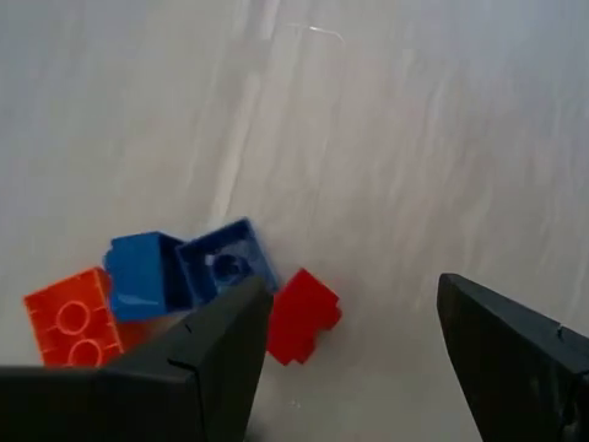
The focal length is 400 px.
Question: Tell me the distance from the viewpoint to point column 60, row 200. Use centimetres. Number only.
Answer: 18.6

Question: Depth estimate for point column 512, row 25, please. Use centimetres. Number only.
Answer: 18.8

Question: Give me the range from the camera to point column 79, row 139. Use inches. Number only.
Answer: 7.5

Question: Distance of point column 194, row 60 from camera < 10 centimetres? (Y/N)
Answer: N.

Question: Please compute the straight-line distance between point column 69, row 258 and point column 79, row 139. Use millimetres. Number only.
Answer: 56

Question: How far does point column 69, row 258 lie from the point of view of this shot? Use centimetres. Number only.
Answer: 18.1

